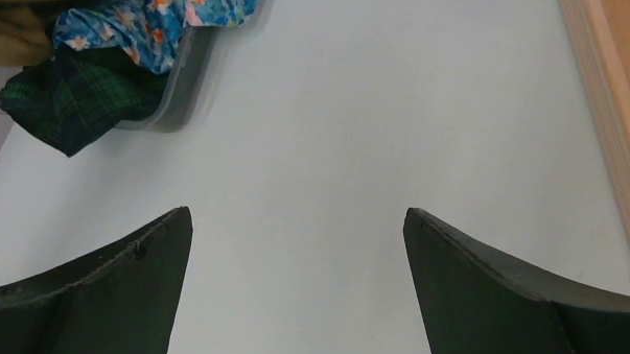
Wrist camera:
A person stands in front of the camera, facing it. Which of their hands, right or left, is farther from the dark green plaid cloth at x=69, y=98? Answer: left
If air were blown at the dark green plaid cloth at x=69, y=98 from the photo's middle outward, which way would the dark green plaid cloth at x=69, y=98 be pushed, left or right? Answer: left
